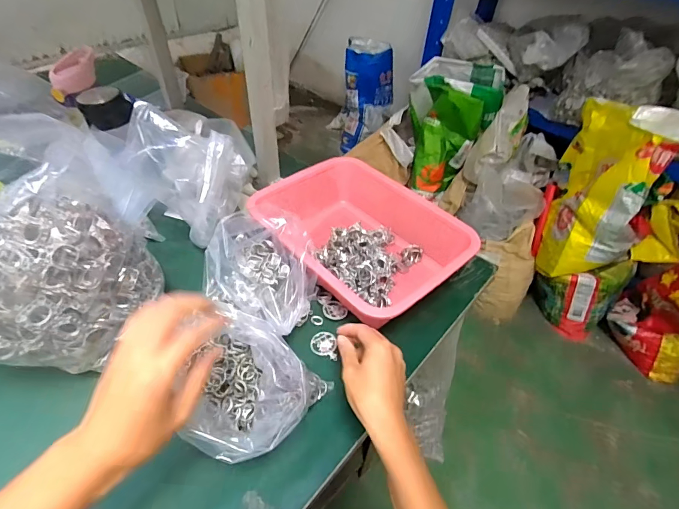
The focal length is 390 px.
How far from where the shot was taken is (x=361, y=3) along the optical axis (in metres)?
2.032

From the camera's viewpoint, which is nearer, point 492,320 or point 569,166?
point 569,166

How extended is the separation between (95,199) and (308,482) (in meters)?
0.391

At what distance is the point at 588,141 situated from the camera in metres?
1.161

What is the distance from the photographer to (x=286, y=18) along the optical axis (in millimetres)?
2279

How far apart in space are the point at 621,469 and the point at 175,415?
55.11 inches

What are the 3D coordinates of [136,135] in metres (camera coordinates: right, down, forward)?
(-0.305, -0.179, 0.594)

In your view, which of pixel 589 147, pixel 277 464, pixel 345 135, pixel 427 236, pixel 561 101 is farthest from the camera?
pixel 345 135

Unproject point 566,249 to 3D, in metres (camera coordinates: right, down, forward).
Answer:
(0.742, -0.017, 1.287)

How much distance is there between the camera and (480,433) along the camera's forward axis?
1142 mm

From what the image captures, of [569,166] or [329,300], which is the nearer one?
[329,300]

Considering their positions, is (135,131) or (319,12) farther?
(319,12)

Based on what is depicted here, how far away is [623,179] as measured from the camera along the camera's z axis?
1118 millimetres

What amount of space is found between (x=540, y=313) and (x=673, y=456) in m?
0.542

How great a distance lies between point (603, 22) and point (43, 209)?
169.7 cm

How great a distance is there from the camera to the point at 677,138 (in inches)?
40.64

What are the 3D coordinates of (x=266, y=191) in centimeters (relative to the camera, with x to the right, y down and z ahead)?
(-11.6, -10.0, 62.8)

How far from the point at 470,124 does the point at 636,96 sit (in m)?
0.469

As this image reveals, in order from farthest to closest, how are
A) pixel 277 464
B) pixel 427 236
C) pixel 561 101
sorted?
pixel 561 101 > pixel 427 236 > pixel 277 464

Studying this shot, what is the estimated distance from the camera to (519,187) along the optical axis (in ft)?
4.877

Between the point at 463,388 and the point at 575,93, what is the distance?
1.014 metres

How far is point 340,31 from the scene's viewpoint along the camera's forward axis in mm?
2178

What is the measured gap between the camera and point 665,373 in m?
1.299
